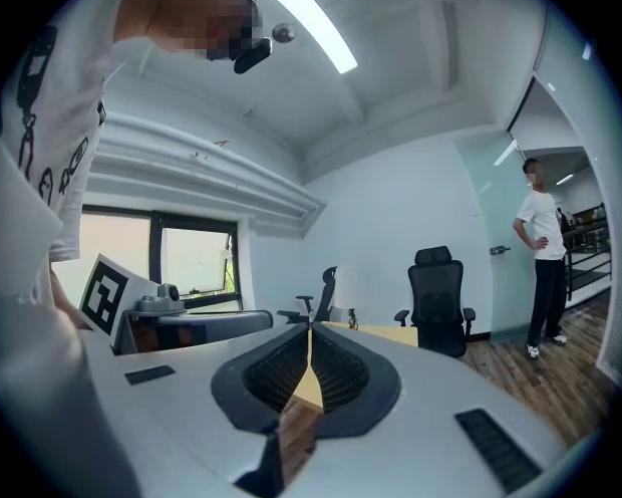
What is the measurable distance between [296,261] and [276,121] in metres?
2.160

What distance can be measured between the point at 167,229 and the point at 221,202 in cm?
63.9

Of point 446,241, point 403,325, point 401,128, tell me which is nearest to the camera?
point 403,325

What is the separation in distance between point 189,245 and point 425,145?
300.5cm

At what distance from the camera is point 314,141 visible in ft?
7.788

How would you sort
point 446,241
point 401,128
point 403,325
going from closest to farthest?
point 403,325 < point 446,241 < point 401,128

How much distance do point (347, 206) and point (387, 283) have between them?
3.674 ft

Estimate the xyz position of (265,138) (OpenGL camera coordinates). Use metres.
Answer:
(-0.688, 1.689, -1.959)

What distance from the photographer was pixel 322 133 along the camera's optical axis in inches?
87.34

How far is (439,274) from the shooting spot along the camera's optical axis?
115.3cm

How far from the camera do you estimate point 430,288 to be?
1190 millimetres

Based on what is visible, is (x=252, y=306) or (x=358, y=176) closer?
(x=252, y=306)

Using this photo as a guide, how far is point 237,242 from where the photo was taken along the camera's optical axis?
5.726 ft

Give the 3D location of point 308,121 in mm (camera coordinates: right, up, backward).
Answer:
(-33, 1987, -1974)

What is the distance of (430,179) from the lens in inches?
54.60

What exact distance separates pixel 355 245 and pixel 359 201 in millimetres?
583

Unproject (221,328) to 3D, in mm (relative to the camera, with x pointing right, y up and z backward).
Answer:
(-75, -67, -107)

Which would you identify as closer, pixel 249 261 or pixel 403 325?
pixel 403 325

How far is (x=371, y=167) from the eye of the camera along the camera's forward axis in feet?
5.922

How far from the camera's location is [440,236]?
1.346 metres

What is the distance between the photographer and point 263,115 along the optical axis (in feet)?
5.669

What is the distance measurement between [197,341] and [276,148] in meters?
2.676
